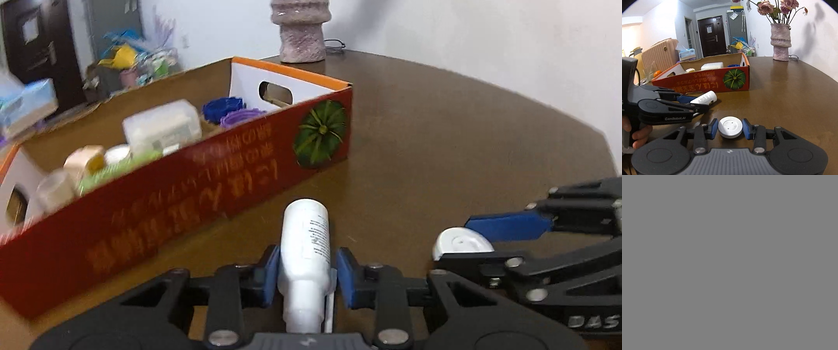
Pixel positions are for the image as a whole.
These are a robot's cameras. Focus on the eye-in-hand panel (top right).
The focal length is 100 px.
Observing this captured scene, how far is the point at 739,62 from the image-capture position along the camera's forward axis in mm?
440

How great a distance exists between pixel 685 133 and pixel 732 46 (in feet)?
9.72

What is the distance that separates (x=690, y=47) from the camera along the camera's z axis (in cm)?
327.8

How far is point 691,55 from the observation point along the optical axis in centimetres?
53.2

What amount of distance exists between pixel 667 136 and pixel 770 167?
0.08 m

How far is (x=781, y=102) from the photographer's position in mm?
213

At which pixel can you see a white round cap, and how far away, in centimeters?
[730,127], 13.7 centimeters

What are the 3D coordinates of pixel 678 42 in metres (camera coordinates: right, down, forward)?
(-0.379, -0.400, 0.578)

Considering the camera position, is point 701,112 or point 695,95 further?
point 695,95

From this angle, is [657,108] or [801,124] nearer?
[657,108]

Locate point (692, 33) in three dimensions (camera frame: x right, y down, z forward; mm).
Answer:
(-1537, -2612, 3316)

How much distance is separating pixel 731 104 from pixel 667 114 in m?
0.15

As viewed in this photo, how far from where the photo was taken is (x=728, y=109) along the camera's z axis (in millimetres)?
216

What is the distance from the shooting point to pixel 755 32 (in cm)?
166.5

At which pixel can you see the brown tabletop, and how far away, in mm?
[790,94], 236 mm

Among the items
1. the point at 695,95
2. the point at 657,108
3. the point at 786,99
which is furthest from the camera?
the point at 695,95

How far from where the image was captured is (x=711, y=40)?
4122mm

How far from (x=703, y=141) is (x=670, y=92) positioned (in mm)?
162

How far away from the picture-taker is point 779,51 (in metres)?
0.51
